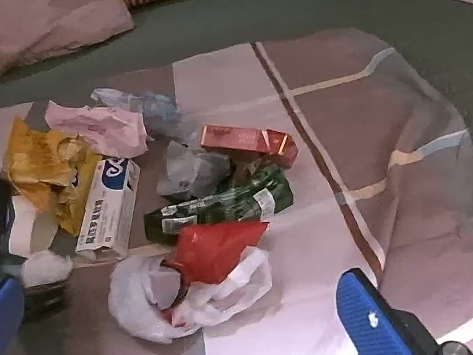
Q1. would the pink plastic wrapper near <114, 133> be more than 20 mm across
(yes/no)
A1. yes

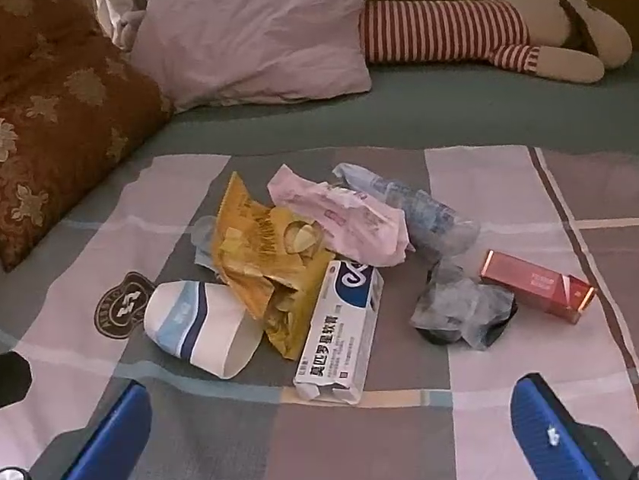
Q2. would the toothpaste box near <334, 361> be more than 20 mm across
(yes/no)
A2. yes

